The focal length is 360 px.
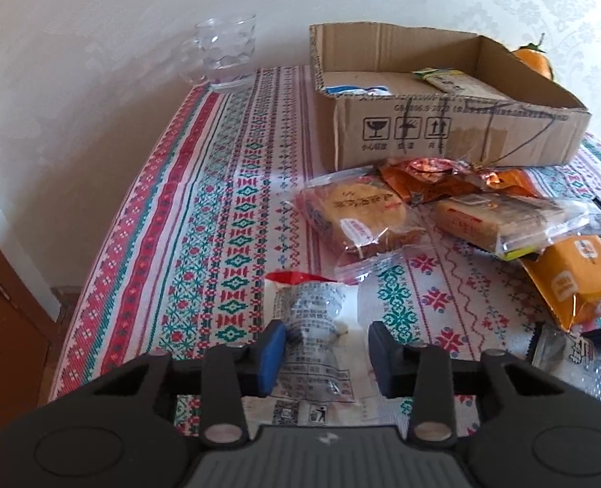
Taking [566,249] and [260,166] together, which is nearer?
[566,249]

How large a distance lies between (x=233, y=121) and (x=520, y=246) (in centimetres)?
30.8

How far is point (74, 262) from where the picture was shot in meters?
0.742

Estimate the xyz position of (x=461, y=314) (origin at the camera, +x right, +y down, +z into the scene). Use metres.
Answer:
(0.091, 0.040, 0.185)

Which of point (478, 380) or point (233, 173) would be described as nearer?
point (478, 380)

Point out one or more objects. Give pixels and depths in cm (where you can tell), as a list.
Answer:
- patterned tablecloth (198,230): 24.9 cm
- clear printed packet (313,330)
- cardboard box (446,134): 25.1 cm

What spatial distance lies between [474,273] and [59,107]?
65.5cm

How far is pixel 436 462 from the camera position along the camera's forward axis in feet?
0.157

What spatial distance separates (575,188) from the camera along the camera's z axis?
26.6 centimetres

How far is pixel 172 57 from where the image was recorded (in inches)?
18.09

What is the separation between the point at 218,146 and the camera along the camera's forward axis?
0.327 m

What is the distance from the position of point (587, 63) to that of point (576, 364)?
2.159ft

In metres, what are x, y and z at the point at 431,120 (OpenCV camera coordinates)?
(0.097, -0.093, 0.242)

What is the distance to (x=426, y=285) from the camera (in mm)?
202

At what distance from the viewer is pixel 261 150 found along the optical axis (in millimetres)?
319

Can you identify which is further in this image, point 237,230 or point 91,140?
point 91,140

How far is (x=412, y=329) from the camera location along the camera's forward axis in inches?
7.15

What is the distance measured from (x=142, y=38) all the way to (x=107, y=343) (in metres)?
0.458
